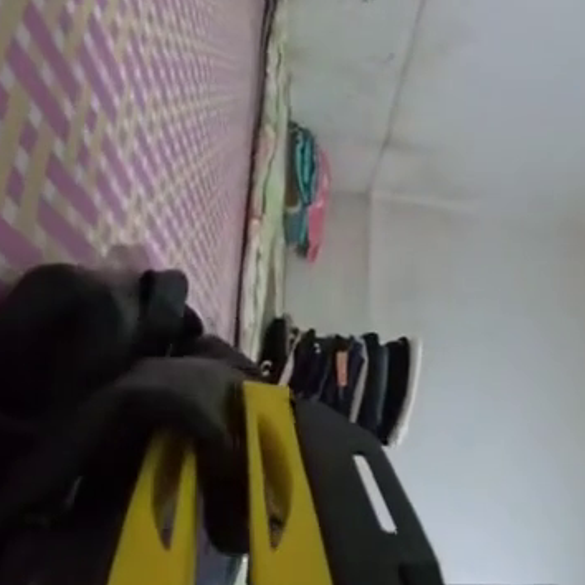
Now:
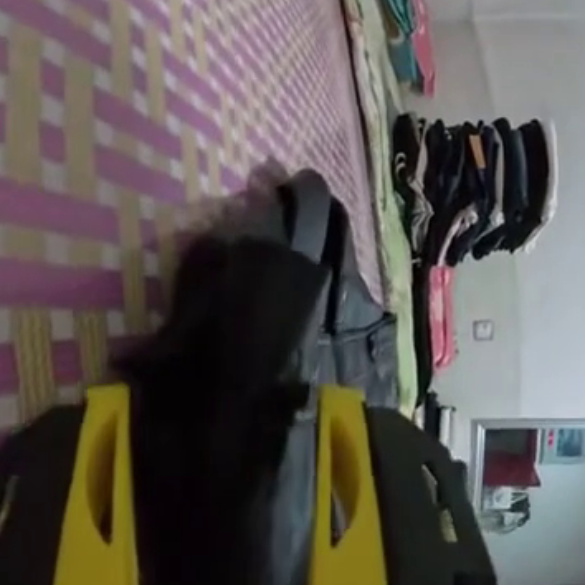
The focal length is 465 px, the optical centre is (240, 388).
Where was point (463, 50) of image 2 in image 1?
[354, 220]
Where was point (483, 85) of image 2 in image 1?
[364, 256]
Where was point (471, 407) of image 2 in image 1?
hidden
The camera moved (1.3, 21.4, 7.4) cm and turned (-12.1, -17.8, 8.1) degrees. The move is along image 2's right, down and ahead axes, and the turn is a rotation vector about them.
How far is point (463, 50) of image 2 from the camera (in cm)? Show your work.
In image 1: (354, 220)
Lens distortion: too large to triangulate
Estimated depth ≈ 186.3 cm
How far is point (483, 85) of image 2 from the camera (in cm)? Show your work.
In image 1: (364, 256)
Lens distortion: too large to triangulate
Estimated depth ≈ 187.4 cm
